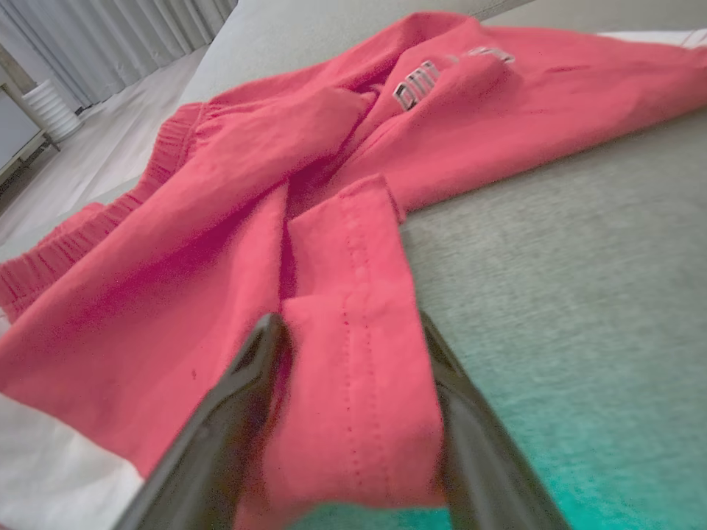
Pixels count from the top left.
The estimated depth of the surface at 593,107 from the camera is 15 cm.
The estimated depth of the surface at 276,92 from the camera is 25 cm.
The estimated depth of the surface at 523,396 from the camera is 10 cm.
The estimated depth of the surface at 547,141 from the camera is 15 cm.
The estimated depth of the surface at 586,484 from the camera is 8 cm.
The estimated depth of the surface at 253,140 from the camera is 16 cm.
